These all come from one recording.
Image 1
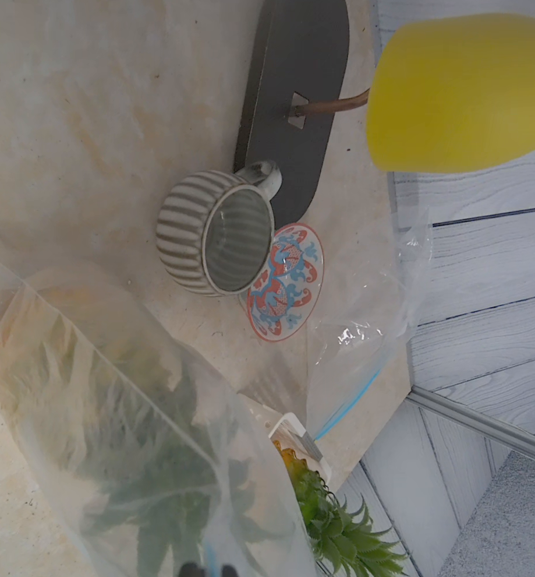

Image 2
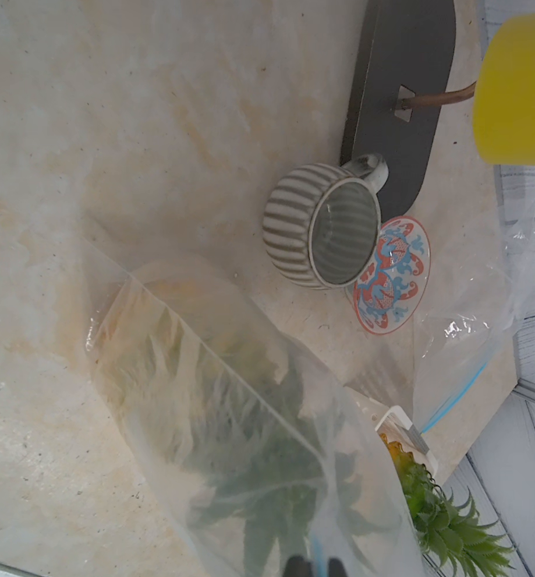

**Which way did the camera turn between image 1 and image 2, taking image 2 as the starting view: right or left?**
right

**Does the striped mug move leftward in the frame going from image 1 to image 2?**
no

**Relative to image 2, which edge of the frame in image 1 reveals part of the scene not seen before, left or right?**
right

